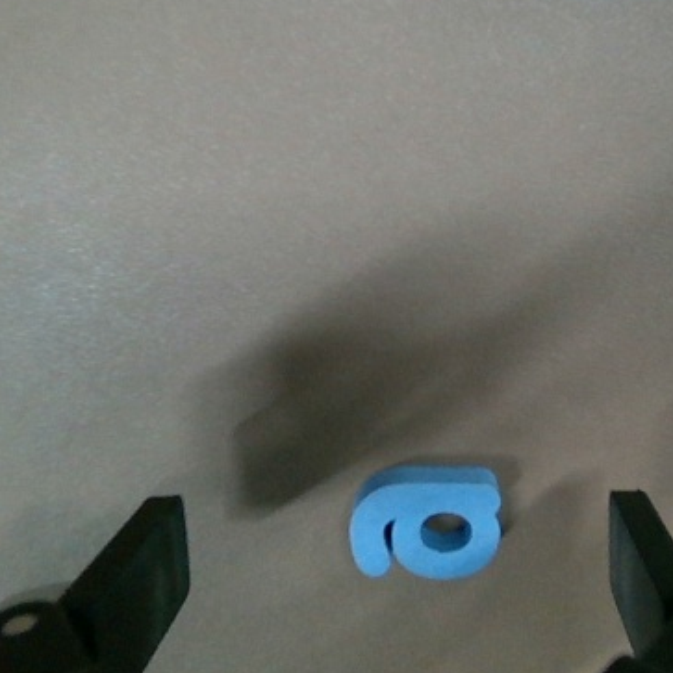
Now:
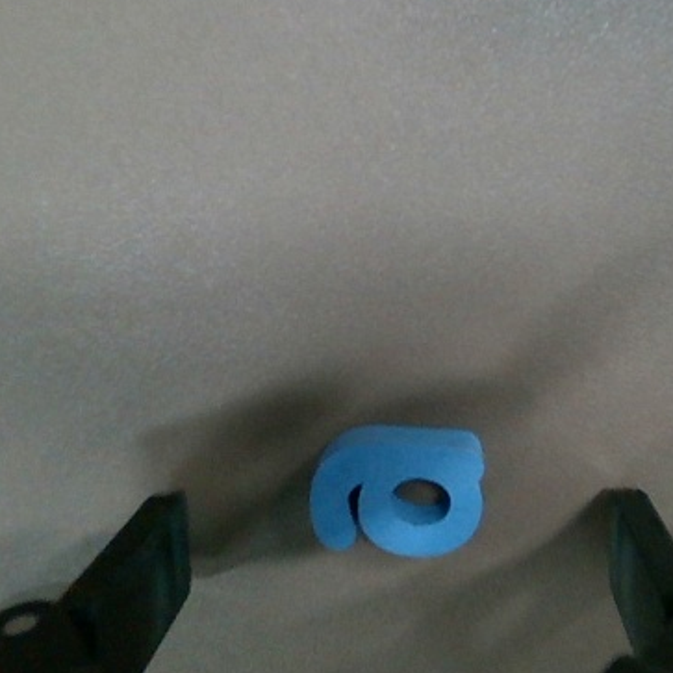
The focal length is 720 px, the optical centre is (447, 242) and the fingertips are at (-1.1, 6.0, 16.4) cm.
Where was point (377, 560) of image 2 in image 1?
[407, 581]
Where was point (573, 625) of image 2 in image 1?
[578, 628]
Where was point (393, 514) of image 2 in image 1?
[422, 543]
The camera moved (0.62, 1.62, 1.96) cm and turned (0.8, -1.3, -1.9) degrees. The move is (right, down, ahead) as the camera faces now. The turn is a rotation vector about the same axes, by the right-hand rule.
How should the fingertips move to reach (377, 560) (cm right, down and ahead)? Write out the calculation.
Same point in image 1: (407, 581)
Lens distortion: small
Corrected for the turn = (407, 581) rotated by (-0.8, 1.3, 1.9) degrees = (412, 592)
Parallax in x = 412 − 377 = 35 px
Pixels from centre = 412 − 447 = -35 px
Depth = (focal length × move right − pixels from centre × move ahead) / parallax = (720 × 0.62 − (-35) × 1.96) / 35 = (446.4 − (-68.6)) / 35 = 515 / 35 = 14.7 cm
Right of the camera = (x − centre x) × depth / focal length = (377 − 447) × 14.7 / 720 = -1.4 cm
Down from the camera = (y − centre y) × depth / focal length = (560 − 242) × 14.7 / 720 = 6.5 cm
Offset = (right, down, depth) − fingertips = (-1.4, 6.5, 14.7) − (-1.1, 6.0, 16.4) = (-0.3, 0.5, -1.7) cm
Is that point where the fingertips would close? yes
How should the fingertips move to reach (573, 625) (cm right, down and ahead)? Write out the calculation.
Same point in image 1: (578, 628)
Lens distortion: small, but the parallax is too slight for a reliable depth
Estimated depth ≈ 15.0 cm
Right of the camera = (x − centre x) × depth / focal length = (573 − 447) × 15.0 / 720 = 2.6 cm
Down from the camera = (y − centre y) × depth / focal length = (625 − 242) × 15.0 / 720 = 8.0 cm
Offset = (right, down, depth) − fingertips = (2.6, 8.0, 15.0) − (-1.1, 6.0, 16.4) = (3.7, 2.0, -1.4) cm
Is that point where the fingertips would close? no
